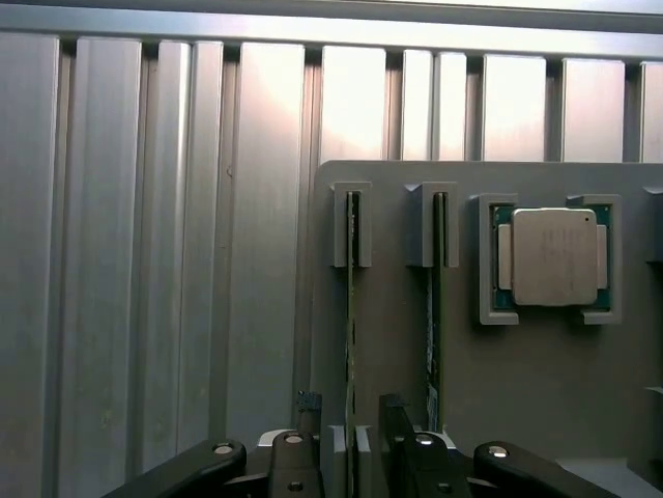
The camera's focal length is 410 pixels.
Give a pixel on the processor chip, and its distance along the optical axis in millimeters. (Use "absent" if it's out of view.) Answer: (554,256), 177 mm
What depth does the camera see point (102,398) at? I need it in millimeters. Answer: ~193 mm.
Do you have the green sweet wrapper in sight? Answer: Nope.
